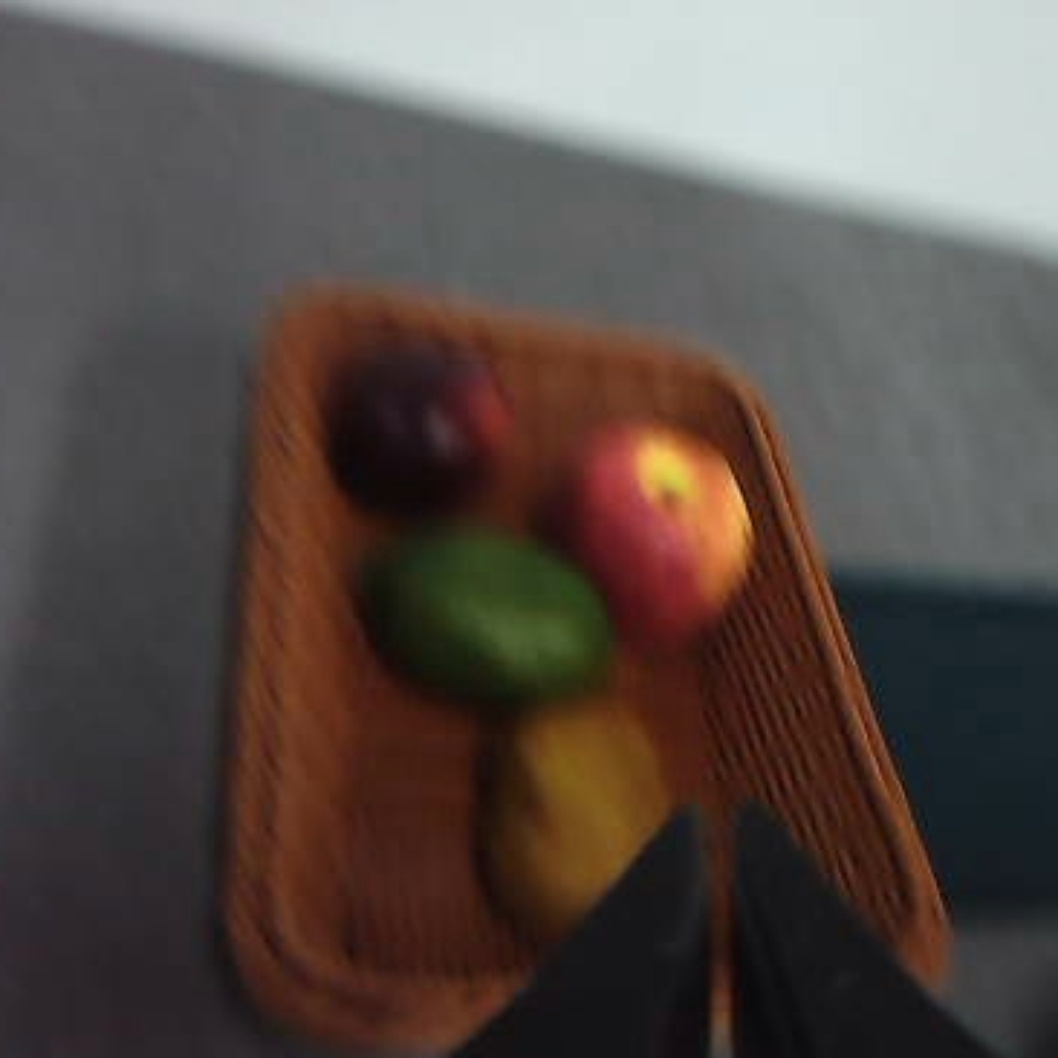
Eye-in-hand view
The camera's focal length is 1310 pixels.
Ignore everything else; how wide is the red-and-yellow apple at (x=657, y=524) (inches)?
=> about 2.4 in
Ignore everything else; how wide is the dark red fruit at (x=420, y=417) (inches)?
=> about 2.4 in
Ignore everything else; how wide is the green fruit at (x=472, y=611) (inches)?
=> about 3.0 in
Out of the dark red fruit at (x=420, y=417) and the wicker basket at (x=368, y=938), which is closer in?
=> the wicker basket
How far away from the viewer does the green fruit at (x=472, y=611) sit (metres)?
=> about 0.407 m
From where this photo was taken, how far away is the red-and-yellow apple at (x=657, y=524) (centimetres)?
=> about 44.1 cm
